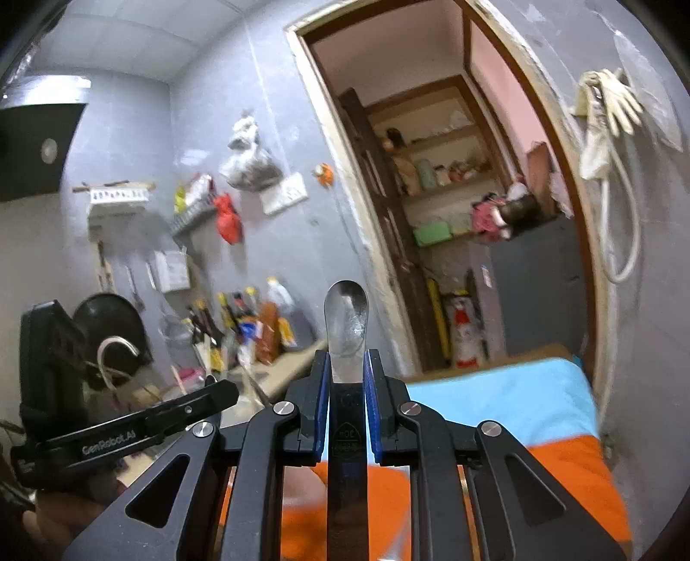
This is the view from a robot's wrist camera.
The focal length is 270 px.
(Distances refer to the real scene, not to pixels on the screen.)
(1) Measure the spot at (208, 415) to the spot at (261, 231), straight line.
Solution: approximately 83.7 centimeters
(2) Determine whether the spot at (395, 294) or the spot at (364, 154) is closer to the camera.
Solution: the spot at (395, 294)
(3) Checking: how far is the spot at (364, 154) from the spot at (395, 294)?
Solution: approximately 106.7 centimeters
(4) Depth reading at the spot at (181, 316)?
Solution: approximately 92.7 centimeters
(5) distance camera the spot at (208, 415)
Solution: approximately 13.7 centimeters
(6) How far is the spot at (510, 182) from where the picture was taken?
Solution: approximately 150.1 centimeters
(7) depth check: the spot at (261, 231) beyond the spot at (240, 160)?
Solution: yes
